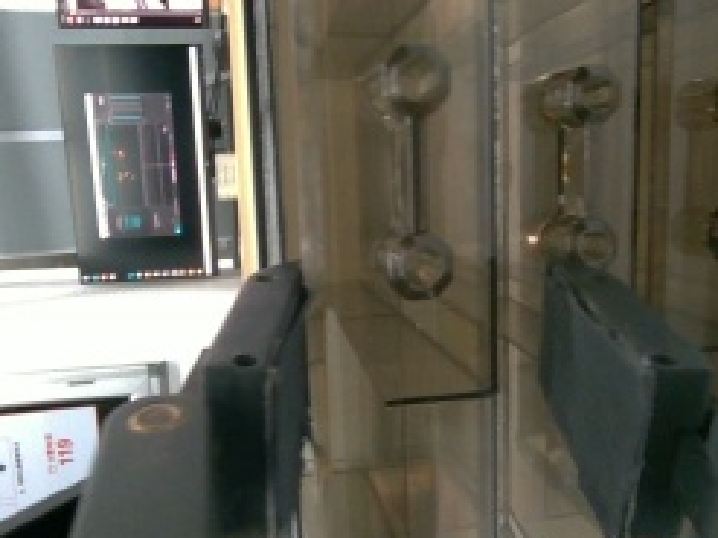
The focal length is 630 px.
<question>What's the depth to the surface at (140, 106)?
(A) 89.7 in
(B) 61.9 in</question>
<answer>B</answer>
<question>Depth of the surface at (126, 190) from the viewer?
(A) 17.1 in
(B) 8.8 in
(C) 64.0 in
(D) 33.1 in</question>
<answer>C</answer>
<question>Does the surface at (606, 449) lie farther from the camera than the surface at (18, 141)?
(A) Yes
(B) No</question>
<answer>B</answer>
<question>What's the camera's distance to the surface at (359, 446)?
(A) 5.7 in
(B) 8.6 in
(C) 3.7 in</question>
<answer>C</answer>
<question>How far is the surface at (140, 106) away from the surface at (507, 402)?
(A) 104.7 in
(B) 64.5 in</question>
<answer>B</answer>
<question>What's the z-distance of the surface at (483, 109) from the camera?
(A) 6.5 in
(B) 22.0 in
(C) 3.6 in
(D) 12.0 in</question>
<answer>C</answer>
